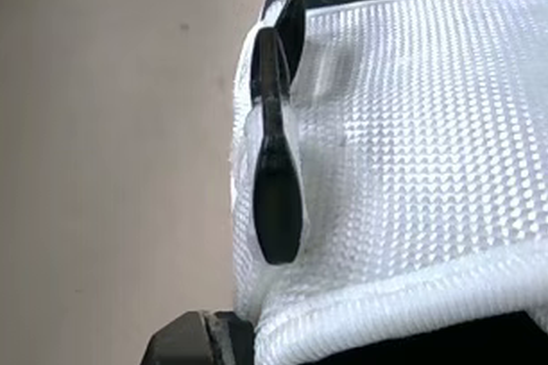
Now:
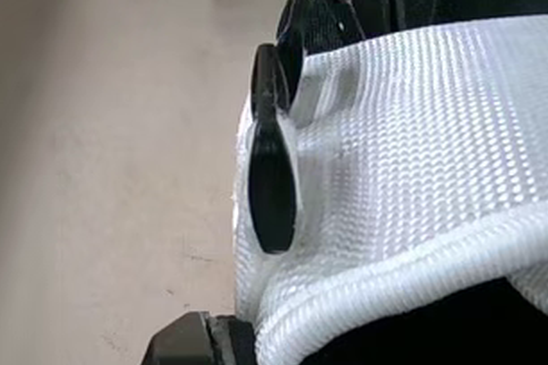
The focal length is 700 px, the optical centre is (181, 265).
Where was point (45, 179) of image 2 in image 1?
[202, 90]
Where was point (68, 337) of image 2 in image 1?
[230, 249]
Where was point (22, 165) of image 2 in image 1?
[177, 74]
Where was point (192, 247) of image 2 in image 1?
hidden
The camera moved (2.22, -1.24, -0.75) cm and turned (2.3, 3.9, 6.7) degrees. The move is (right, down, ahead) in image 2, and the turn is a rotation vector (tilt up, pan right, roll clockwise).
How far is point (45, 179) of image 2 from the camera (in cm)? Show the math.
Match in image 1: (202, 90)
Lens distortion: small
Without the rotation = (202, 90) rotated by (-2.3, -3.9, -6.7) degrees = (136, 121)
Shift in x = 136 - 45 = 91 px
Pixels from centre = 136 - 181 = -45 px
Depth = (focal length · move right - pixels from centre · move ahead) / shift = (700 · 2.22 - (-45) · (-0.75)) / 91 = (1554 - 33.75) / 91 = 1520.25 / 91 = 16.7 cm
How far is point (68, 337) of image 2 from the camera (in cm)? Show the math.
Match in image 1: (230, 249)
Lens distortion: small
Without the rotation = (230, 249) rotated by (-2.3, -3.9, -6.7) degrees = (182, 274)
Shift in x = 182 - 68 = 114 px
Pixels from centre = 182 - 181 = 1 px
Depth = (focal length · move right - pixels from centre · move ahead) / shift = (700 · 2.22 - 1 · (-0.75)) / 114 = (1554 - (-0.75)) / 114 = 1554.75 / 114 = 13.6 cm
